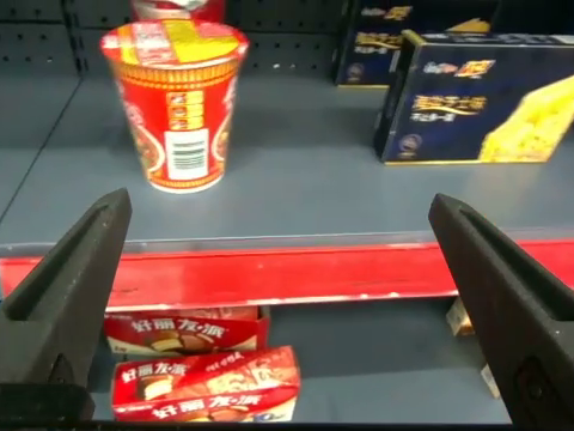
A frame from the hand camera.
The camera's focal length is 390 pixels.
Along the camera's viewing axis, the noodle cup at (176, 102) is 0.25 meters out.
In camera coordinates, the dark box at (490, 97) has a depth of 0.33 meters.
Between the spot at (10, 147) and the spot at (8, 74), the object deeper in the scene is the spot at (8, 74).
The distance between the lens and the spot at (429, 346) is 0.69 meters.
